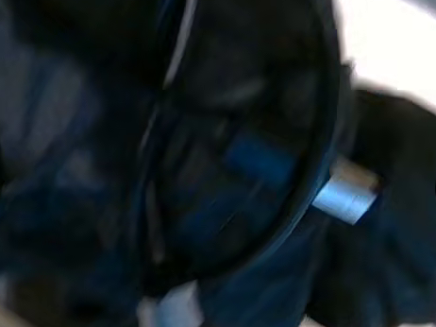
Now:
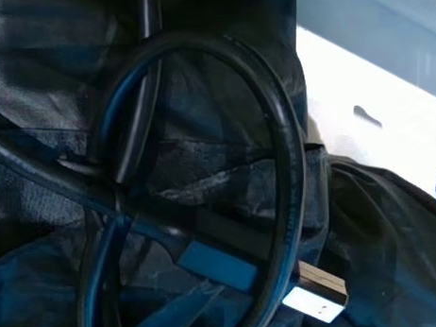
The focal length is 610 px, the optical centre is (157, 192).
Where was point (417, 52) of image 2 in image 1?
out of view
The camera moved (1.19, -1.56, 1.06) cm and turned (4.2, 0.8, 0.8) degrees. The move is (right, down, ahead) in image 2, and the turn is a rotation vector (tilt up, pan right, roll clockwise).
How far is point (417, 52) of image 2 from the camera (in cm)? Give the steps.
Same point in image 1: out of view, so can't triangulate
Depth by eye ~ 18.0 cm
